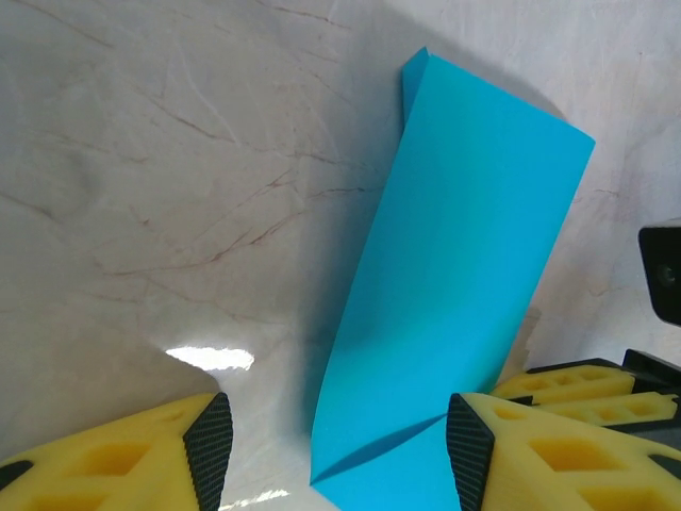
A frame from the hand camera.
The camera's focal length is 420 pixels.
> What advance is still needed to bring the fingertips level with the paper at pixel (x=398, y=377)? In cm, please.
2.9
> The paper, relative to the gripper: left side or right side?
right
